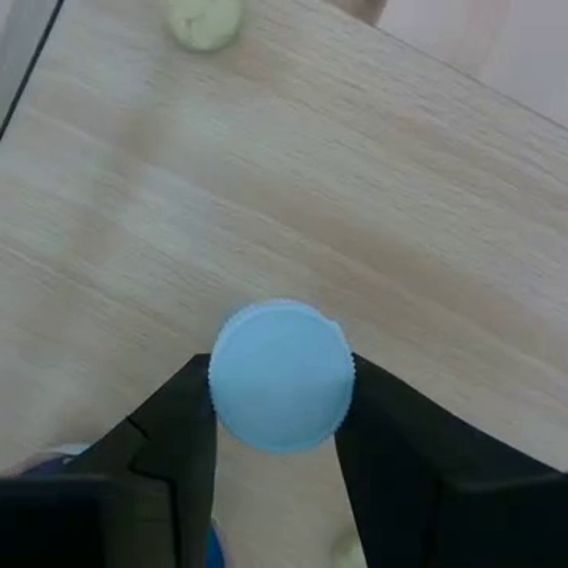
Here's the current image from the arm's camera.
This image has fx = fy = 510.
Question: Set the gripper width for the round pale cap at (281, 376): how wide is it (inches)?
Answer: 1.0 in

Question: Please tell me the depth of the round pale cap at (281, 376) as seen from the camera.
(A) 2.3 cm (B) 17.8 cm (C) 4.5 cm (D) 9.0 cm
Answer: D

